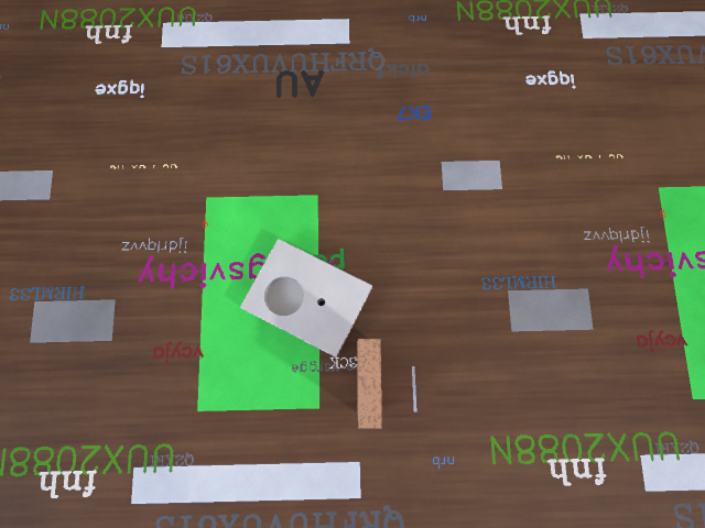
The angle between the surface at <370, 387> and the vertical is 90 degrees.
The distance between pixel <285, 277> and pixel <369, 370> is 10.5 cm.
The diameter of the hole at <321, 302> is 0.6 cm.
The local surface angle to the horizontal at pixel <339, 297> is 0 degrees.
